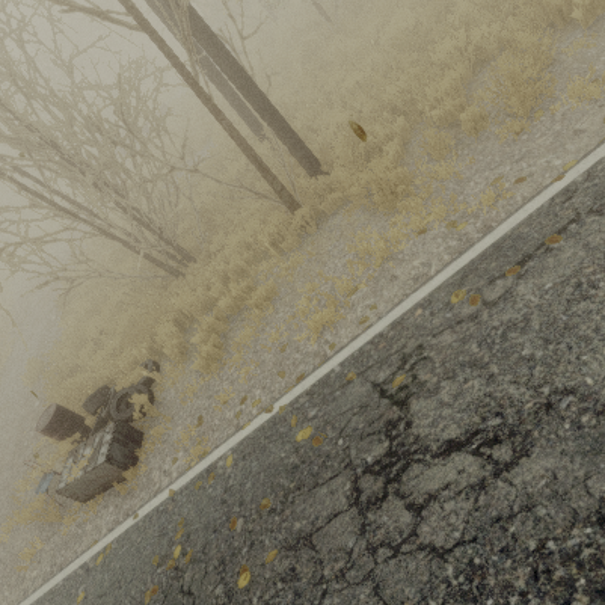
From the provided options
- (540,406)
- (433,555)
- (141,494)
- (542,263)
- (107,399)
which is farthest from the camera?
(107,399)

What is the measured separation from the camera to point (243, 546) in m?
4.54

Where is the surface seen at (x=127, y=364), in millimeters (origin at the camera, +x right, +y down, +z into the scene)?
(-3355, 1233, 9347)

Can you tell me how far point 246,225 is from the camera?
923cm

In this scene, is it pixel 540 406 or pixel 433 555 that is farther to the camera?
pixel 540 406

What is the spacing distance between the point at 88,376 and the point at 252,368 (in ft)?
16.6

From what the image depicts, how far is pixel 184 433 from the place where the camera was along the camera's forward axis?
6.73 metres

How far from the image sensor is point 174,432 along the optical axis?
7.14 meters

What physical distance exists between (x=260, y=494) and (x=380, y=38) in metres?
9.61

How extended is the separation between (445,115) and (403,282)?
9.87 ft

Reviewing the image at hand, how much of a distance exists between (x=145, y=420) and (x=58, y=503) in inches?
87.9

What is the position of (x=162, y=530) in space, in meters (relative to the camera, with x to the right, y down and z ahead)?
(-1.69, 2.76, 5.59)

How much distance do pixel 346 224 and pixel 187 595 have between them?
5376mm

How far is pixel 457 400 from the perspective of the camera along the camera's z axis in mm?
4002

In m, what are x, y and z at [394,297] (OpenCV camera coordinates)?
(1.09, -0.03, 5.67)

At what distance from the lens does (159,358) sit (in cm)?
918

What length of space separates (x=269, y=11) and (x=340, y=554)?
19.5 meters

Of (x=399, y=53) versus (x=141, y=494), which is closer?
(x=141, y=494)

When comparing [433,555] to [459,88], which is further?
[459,88]

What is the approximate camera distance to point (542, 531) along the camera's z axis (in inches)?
115

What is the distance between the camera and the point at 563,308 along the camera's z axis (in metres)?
3.91

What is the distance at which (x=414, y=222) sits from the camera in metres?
6.22

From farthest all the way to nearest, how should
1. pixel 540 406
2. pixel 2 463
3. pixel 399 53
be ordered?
pixel 2 463
pixel 399 53
pixel 540 406
